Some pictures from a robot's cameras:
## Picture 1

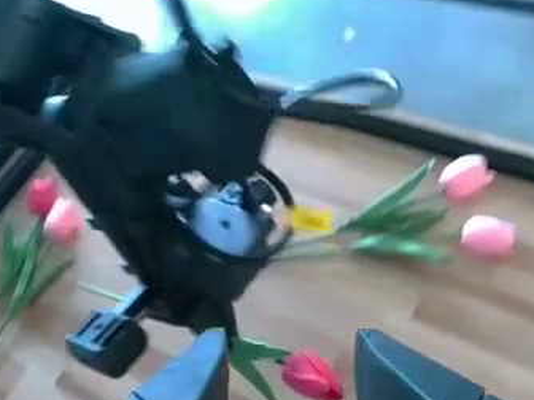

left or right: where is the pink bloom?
Right.

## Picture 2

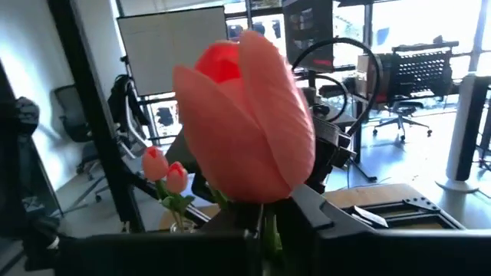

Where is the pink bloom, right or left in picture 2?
Left.

